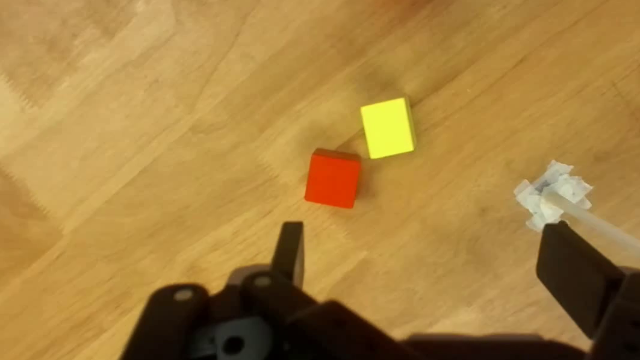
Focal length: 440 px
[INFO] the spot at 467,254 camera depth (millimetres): 321
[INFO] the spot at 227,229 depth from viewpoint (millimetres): 333
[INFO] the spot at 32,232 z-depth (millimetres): 348
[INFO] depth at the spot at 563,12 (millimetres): 282
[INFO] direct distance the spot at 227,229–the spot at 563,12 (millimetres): 274
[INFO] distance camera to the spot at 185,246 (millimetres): 339
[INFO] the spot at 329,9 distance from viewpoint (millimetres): 295
